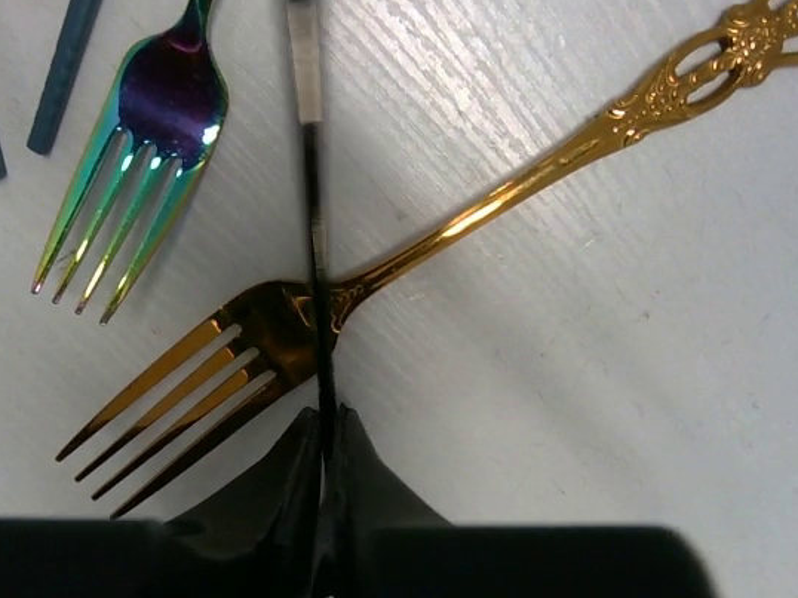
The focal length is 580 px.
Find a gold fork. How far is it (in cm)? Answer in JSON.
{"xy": [269, 359], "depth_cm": 14.4}
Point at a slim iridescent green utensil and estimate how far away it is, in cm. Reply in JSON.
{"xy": [153, 140], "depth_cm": 12.5}
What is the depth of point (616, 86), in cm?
12.4
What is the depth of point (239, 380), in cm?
14.6
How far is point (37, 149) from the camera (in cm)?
12.6
